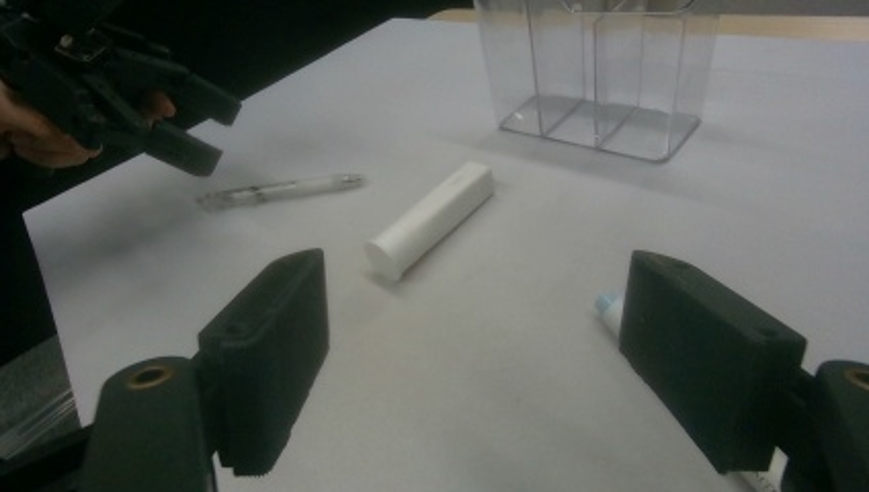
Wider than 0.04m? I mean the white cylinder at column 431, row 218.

Nope.

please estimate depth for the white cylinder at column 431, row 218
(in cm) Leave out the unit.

24.7

